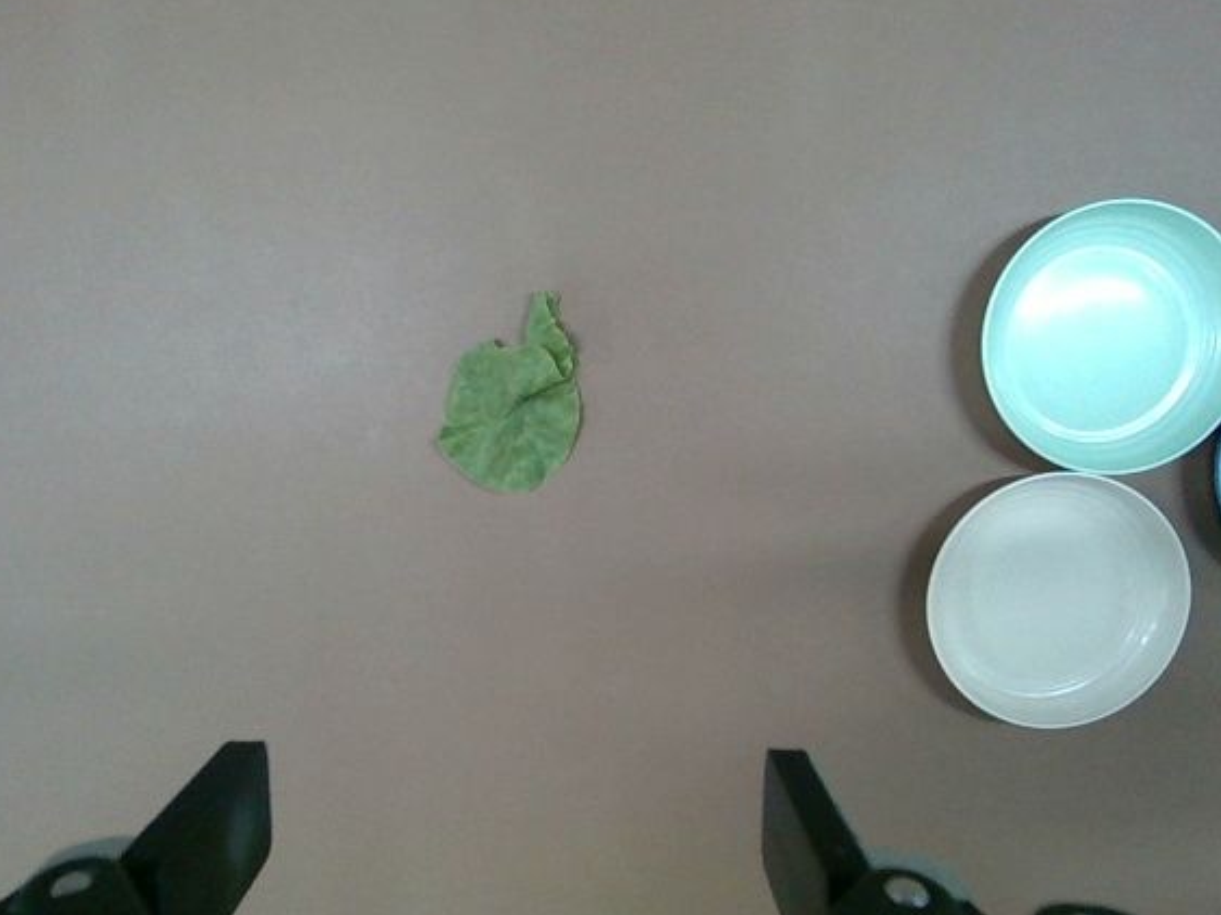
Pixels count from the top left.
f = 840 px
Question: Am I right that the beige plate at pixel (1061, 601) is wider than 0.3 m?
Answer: No

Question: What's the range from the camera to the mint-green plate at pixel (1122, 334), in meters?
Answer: 0.623 m

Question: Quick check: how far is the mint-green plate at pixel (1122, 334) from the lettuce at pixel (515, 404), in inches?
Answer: 18.0 in

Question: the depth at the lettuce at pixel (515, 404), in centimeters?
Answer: 63.4 cm

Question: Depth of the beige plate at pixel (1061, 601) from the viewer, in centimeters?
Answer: 64.5 cm

